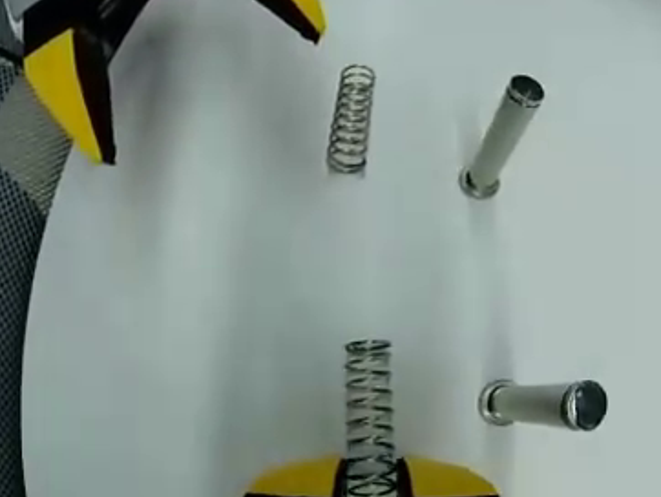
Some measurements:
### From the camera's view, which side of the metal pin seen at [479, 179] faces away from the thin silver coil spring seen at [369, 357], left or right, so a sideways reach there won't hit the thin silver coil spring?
Right

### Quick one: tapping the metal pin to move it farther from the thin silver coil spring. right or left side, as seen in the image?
Left

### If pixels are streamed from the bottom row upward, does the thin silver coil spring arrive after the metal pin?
No

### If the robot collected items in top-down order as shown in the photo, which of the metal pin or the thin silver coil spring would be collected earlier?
The metal pin

